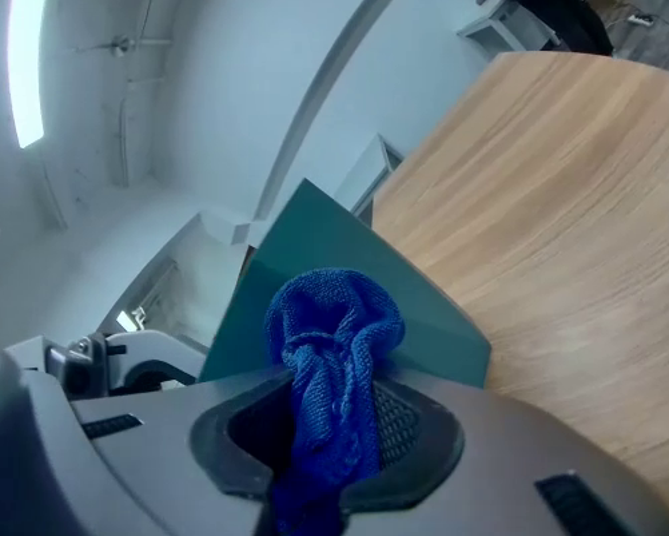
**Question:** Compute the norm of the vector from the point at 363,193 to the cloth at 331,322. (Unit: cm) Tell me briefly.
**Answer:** About 112.8 centimeters, straight-line.

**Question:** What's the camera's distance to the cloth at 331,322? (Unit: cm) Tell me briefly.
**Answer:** 9.9 centimeters from the camera.

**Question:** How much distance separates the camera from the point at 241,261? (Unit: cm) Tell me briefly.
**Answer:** That's 327.9 centimeters.

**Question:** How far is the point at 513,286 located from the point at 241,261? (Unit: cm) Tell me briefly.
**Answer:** Best guess: 357.2 centimeters.

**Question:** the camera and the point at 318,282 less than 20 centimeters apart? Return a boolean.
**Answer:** true

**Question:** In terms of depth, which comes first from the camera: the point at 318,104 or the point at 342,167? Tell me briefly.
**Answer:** Looks like the point at 318,104.

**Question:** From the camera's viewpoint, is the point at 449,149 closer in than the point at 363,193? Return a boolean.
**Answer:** true

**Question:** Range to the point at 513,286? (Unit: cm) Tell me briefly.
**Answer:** Looks like 21.2 centimeters.

